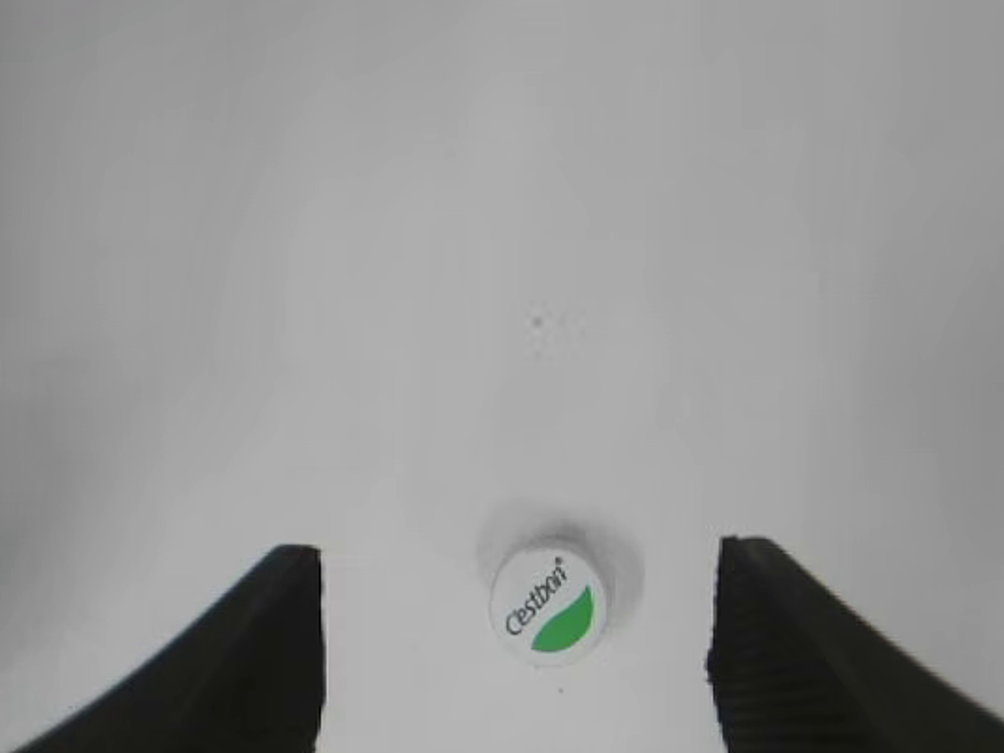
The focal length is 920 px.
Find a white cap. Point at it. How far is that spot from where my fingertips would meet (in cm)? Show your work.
Where the fingertips would meet: pixel (521, 609), depth: about 12.1 cm
White cap: pixel (548, 590), depth: about 23.0 cm
Ahead = object depth - fingertip depth = 23.0 - 12.1 = 10.9 cm
Right of the fingertips: about 0.6 cm
Down from the fingertips: about 1.8 cm
Straight-line distance = sqrt(ahead^2 + right^2 + down^2) = sqrt(10.9^2 + 0.6^2 + 1.8^2) = 11.1 cm
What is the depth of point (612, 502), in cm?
23.7
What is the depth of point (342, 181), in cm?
24.5
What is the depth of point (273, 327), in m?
0.247
